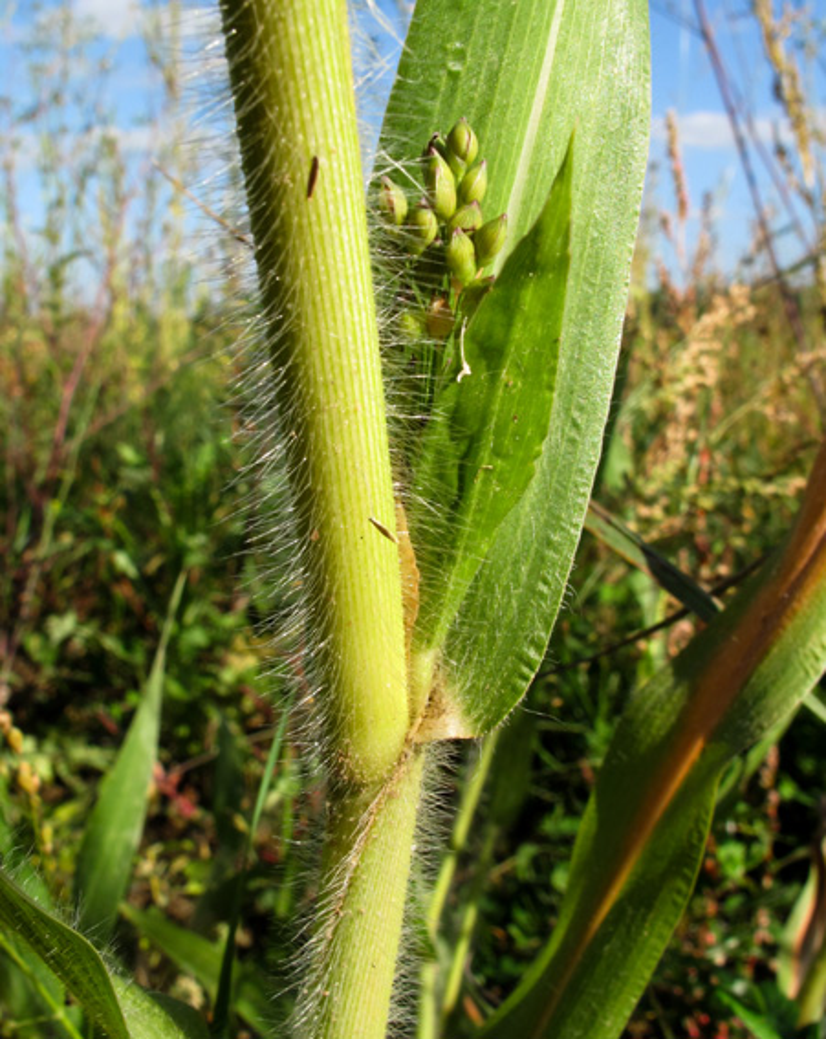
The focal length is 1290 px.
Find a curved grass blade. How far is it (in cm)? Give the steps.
Position in the image: (123, 803)
Endpoints: (86, 931), (182, 572)
Span in the image = sqrt((182 - 86)**2 + (931 - 572)**2) = 372 px
Real span ~ 6.9 cm
Distance = focal length * real span / span in the image = 1290 * 6.9 / 372 = 23.9 cm
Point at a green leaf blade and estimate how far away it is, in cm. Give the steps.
Position in the image: (495, 411)
Endpoints: (429, 645), (568, 154)
Span in the image = sqrt((568 - 429)**2 + (645 - 154)**2) = 510 px
Real span ~ 5.9 cm
Distance = focal length * real span / span in the image = 1290 * 5.9 / 510 = 14.9 cm
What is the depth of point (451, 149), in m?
0.15
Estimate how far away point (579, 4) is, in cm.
16.1
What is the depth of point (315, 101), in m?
0.13
